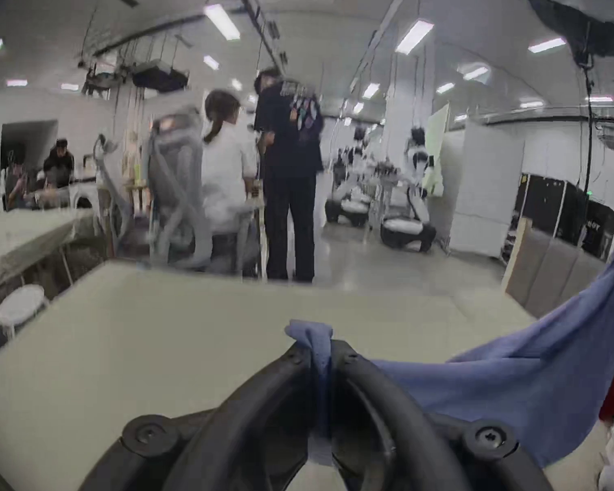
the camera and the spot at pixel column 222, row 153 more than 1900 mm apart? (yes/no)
no

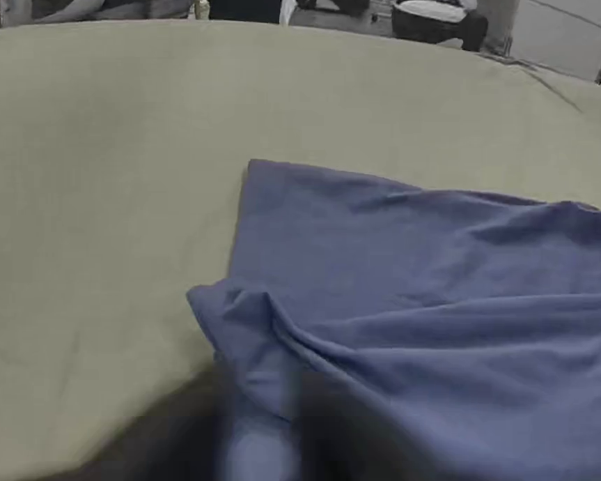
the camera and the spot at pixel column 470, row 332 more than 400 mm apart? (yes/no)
no

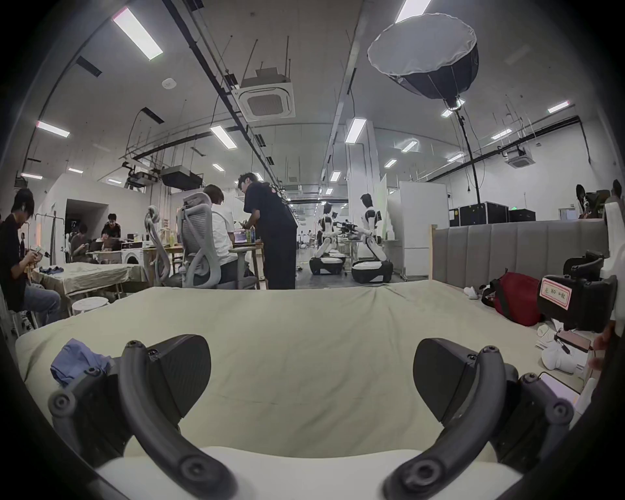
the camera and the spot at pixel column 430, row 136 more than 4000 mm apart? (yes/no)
yes

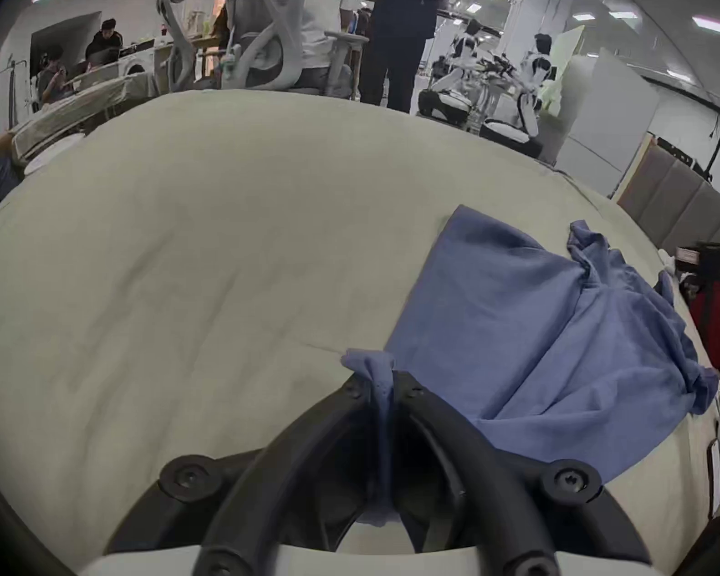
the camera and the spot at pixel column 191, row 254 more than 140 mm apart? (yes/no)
yes

